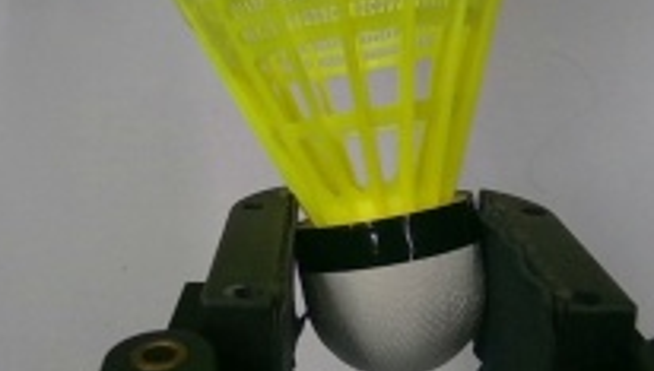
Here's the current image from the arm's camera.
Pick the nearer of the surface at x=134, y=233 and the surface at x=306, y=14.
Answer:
The surface at x=306, y=14.
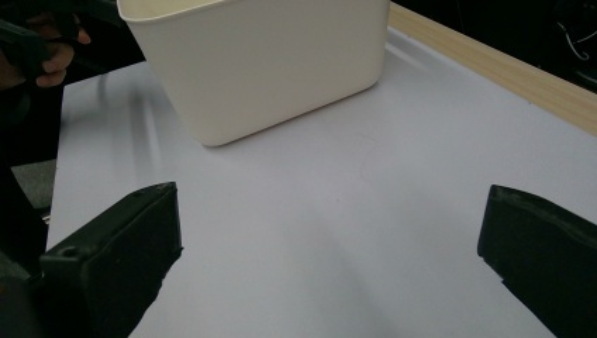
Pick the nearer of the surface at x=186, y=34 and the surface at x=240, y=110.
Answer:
The surface at x=186, y=34.
